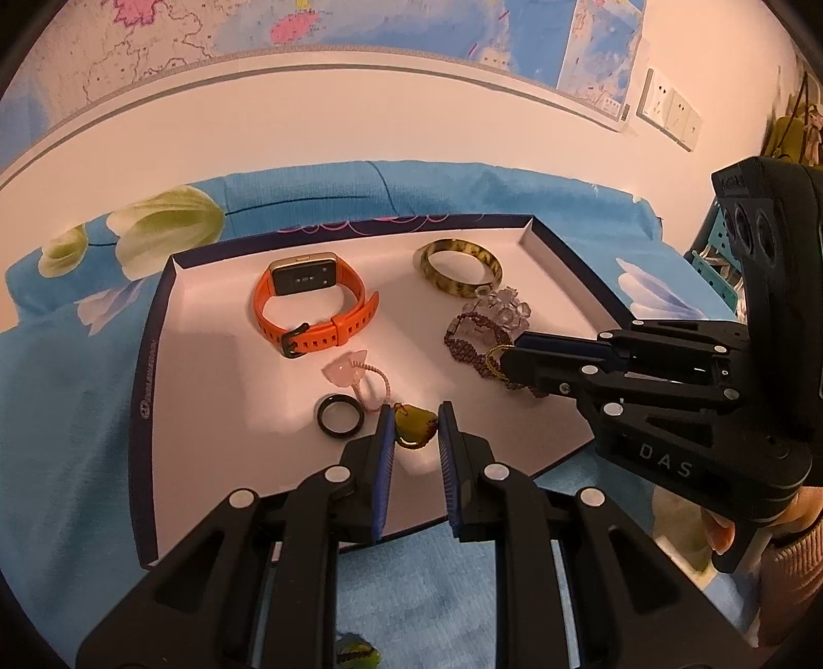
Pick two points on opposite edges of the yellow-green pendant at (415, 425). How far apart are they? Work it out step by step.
Real size ~ 1.8 cm
Edge pixels: (415, 406), (415, 449)
Size in the image = 449 - 406 = 43 px
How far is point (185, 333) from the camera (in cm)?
15.8
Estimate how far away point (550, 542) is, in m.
0.051
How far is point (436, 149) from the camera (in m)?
0.280
